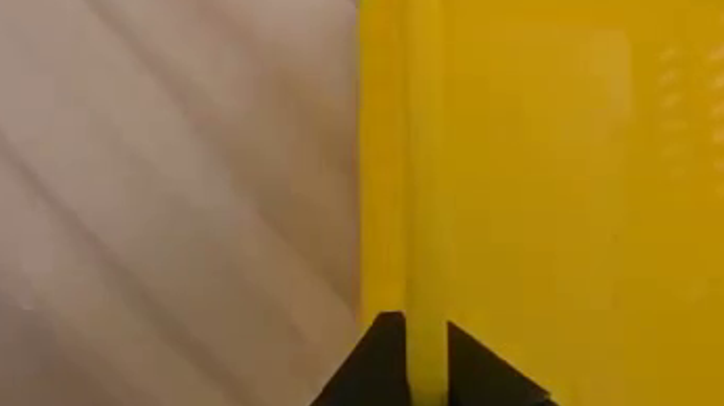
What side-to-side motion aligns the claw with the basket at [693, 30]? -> It's 81 millimeters right.
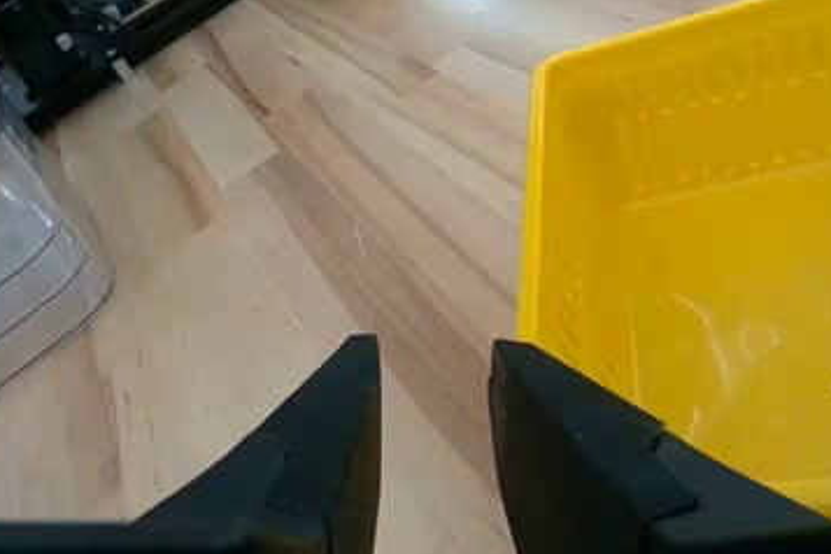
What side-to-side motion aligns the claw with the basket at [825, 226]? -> It's 122 millimeters right.
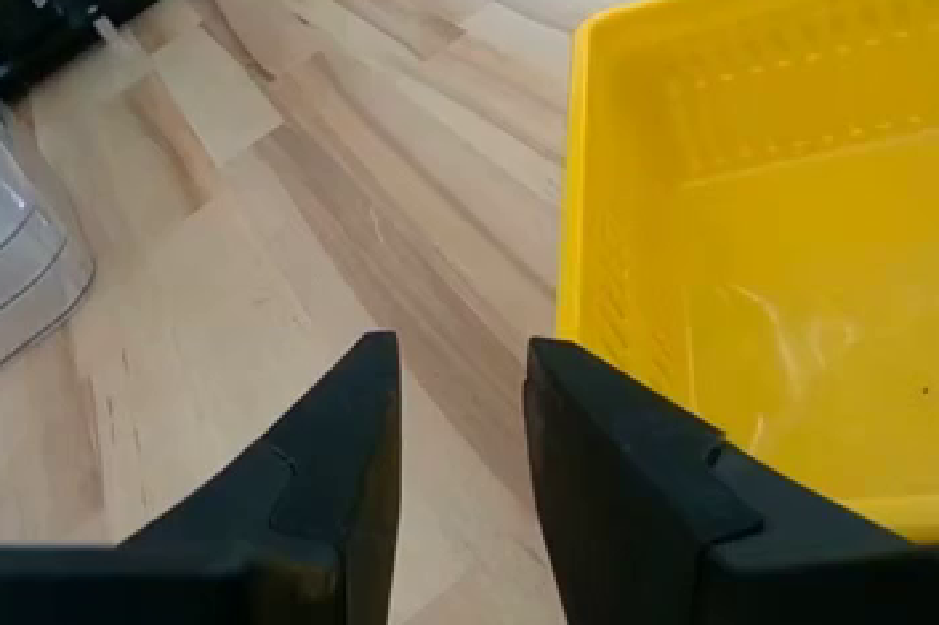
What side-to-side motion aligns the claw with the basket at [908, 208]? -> It's 122 millimeters right.
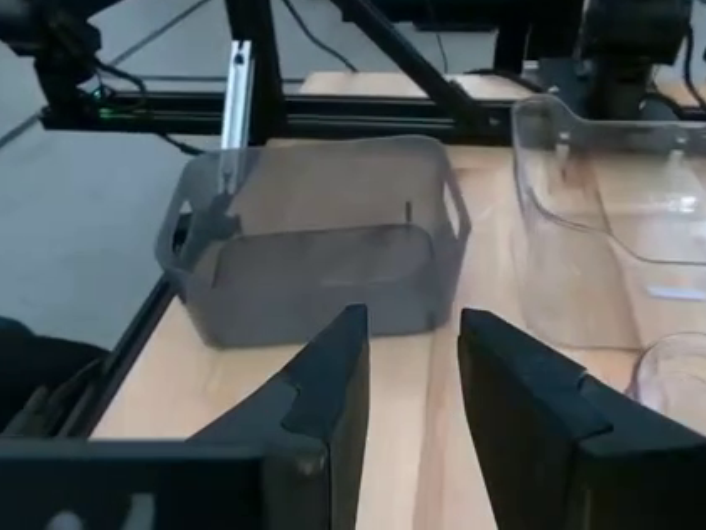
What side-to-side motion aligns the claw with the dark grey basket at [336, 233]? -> It's 39 millimeters left.
